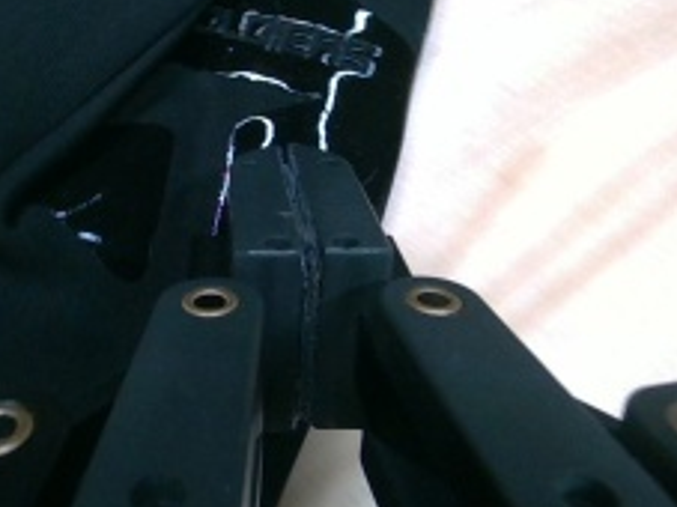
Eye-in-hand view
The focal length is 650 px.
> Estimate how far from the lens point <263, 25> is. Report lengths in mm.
119 mm
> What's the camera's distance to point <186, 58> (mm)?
115 mm
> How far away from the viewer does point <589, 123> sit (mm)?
138 mm
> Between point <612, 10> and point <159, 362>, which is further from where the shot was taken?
point <612, 10>
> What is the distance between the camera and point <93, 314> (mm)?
96 mm
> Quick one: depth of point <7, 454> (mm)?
54 mm
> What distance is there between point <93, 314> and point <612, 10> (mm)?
128 mm
